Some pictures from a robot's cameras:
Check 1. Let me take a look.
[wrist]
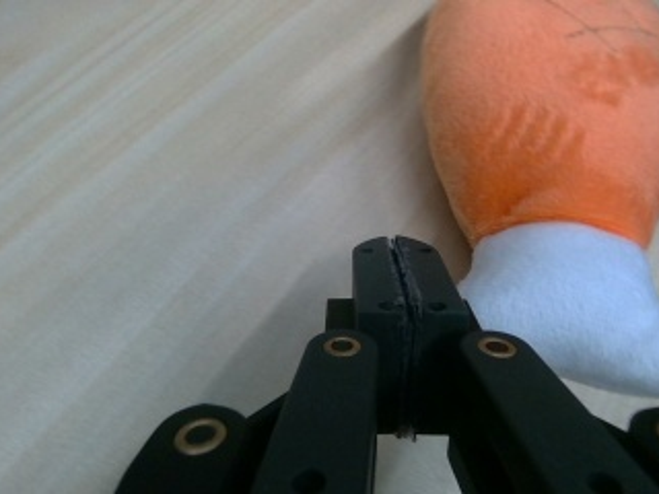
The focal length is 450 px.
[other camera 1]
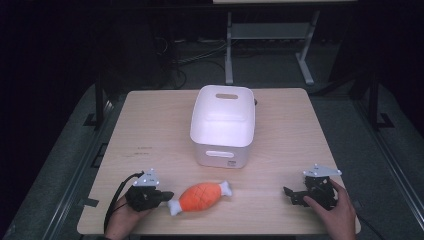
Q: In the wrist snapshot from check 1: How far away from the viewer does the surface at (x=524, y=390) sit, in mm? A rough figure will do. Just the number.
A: 60
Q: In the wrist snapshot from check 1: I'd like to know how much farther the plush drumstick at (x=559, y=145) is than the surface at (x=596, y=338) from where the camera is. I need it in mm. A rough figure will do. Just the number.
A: 31
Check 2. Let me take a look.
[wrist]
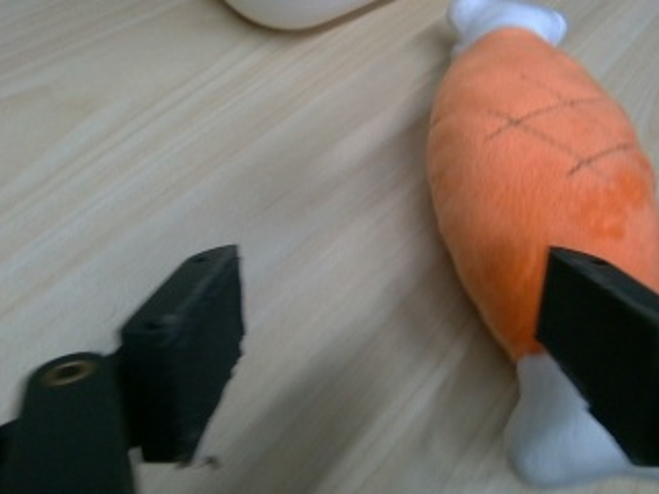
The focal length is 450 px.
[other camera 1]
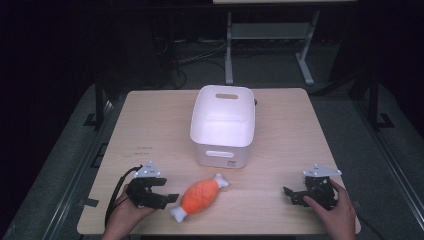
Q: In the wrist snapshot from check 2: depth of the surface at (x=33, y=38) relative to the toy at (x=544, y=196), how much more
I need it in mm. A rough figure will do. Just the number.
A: 58
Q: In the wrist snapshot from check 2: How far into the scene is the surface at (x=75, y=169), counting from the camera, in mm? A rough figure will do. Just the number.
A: 160
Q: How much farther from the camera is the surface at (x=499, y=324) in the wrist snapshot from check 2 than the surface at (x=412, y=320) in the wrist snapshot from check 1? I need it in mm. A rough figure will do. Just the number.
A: 50
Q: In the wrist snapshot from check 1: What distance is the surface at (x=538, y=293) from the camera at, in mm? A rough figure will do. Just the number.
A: 88
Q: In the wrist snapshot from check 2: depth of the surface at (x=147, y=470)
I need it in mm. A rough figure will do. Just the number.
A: 128
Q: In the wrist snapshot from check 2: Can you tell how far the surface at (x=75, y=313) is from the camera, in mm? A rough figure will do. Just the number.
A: 142
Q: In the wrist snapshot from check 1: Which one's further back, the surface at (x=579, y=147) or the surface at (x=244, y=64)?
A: surface at (x=244, y=64)
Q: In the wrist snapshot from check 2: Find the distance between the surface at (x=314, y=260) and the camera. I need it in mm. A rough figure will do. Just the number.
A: 158
